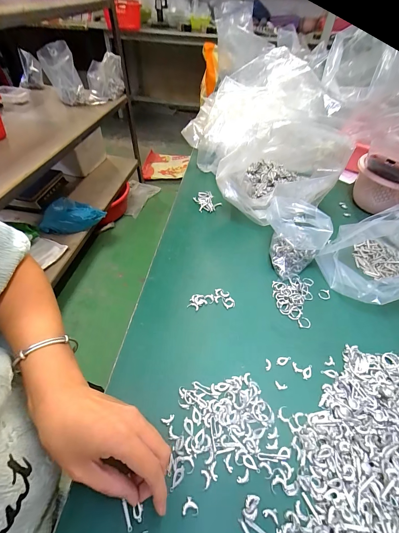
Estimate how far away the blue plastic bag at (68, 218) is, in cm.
118.5
